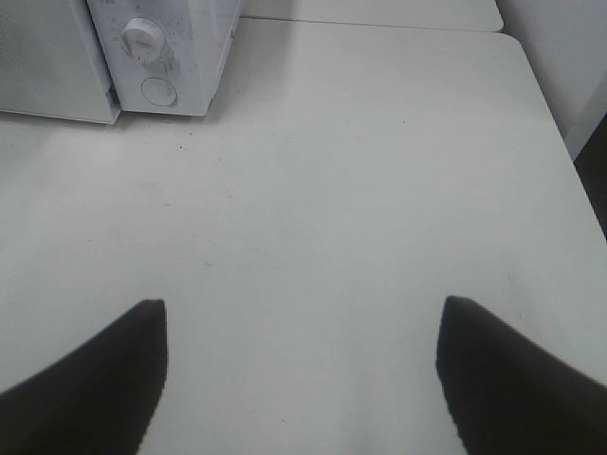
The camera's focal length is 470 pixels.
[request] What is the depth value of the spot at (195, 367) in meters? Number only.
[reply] 0.350
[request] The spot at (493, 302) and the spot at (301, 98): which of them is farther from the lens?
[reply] spot at (301, 98)
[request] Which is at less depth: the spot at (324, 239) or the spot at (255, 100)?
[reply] spot at (324, 239)
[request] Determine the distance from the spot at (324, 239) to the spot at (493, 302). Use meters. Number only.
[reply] 0.150
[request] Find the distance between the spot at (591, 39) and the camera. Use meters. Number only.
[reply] 0.528
